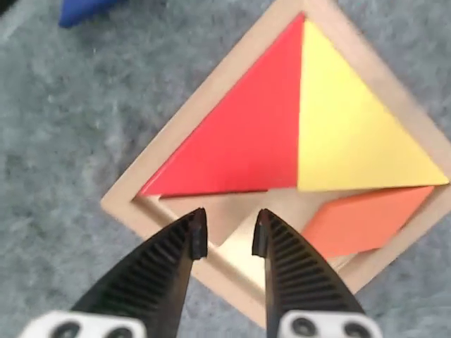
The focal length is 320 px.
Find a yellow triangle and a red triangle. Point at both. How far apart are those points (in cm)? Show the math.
Yellow triangle: pixel (354, 146), depth ~ 13.5 cm
Red triangle: pixel (242, 149), depth ~ 13.3 cm
Gap in the image plane ~ 4.8 cm
Depth gap = 13.5 - 13.3 = 0.2 cm
Distance = sqrt(gap in the image plane**2 + depth gap**2) = sqrt(4.8**2 + 0.2**2) = 4.8 cm
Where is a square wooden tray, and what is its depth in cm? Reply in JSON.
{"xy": [234, 274], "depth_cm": 15.4}
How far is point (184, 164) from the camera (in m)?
0.133
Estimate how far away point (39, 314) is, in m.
0.158
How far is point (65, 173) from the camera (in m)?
0.140
